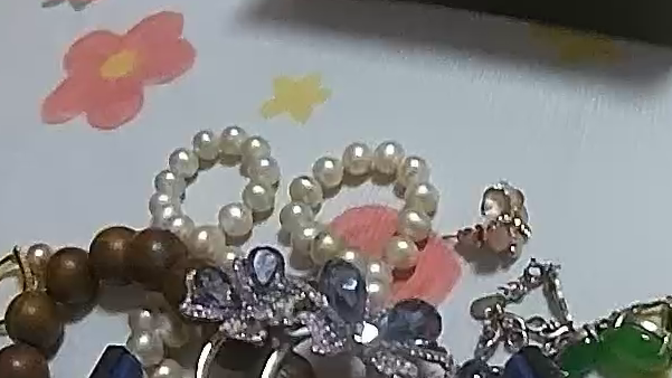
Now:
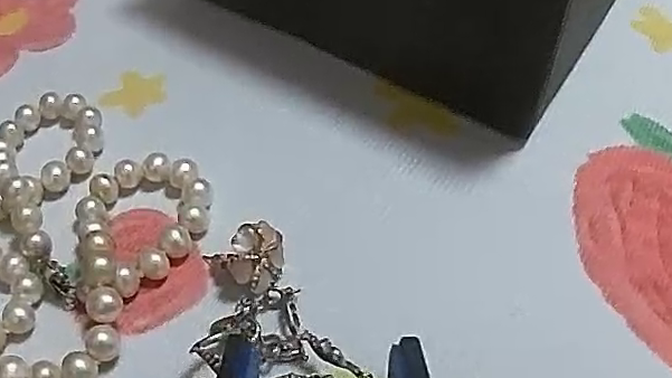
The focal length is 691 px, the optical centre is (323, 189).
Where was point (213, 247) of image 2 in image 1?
[452, 225]
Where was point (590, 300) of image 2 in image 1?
out of view
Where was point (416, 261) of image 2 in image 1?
[645, 184]
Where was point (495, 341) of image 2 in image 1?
out of view
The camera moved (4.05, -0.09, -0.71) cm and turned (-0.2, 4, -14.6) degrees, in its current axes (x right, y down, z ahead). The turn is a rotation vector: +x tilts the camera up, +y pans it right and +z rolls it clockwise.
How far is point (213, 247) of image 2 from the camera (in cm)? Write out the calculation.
In image 1: (452, 225)
Lens distortion: small
Without the rotation = (452, 225) rotated by (0.2, -4, 14.6) degrees = (390, 247)
Shift in x = 390 - 213 = 177 px
Pixels from centre = 390 - 323 = 67 px
Depth = (focal length * move right - pixels from centre * move ahead) / shift = (691 * 4.05 - 67 * (-0.71)) / 177 = (2798.55 - (-47.57)) / 177 = 2846.12 / 177 = 16.1 cm
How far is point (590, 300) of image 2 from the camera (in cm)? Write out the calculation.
In image 1: out of view, so can't triangulate
Depth by eye ~ 15.3 cm
